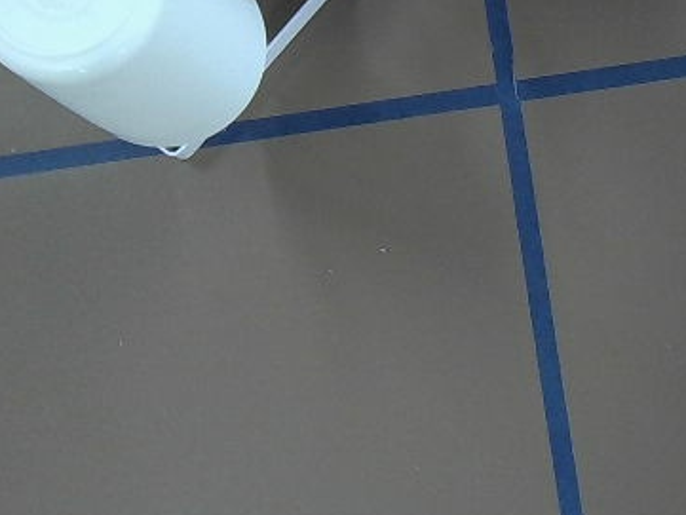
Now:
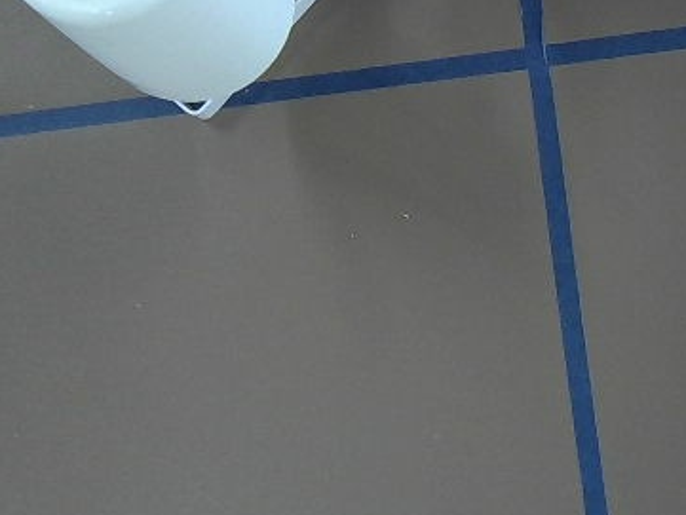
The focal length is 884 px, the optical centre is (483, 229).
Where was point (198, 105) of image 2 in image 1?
[174, 148]
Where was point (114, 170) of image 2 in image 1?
[95, 211]
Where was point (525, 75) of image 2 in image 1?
[497, 109]
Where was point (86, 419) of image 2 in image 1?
[70, 457]
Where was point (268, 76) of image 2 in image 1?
[244, 117]
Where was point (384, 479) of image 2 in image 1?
[366, 511]
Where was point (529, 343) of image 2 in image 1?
[506, 373]
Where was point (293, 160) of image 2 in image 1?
[271, 198]
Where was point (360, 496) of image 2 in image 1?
out of view
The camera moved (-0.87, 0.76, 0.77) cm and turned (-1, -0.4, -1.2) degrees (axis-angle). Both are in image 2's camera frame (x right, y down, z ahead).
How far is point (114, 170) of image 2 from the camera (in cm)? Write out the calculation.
In image 1: (95, 211)
Lens distortion: small
Corrected for the turn = (95, 211) rotated by (1, 0.4, 1.2) degrees = (103, 188)
Shift in y = 188 - 170 = 18 px
Pixels from centre = 188 - 229 = -41 px
Depth = (focal length · move down - pixels from centre · move ahead) / shift = (884 · 0.76 - (-41) · 0.77) / 18 = (671.84 - (-31.57)) / 18 = 703.41 / 18 = 39.1 cm
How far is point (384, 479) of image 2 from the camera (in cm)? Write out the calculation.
In image 1: (366, 511)
Lens distortion: small
Corrected for the turn = (366, 511) rotated by (1, 0.4, 1.2) degrees = (367, 491)
Shift in x = 367 - 384 = -17 px
Pixels from centre = 367 - 483 = -116 px
Depth = (focal length · move right - pixels from centre · move ahead) / shift = (884 · (-0.87) - (-116) · 0.77) / (-17) = (-769.08 - (-89.32)) / (-17) = -679.76 / (-17) = 40.0 cm
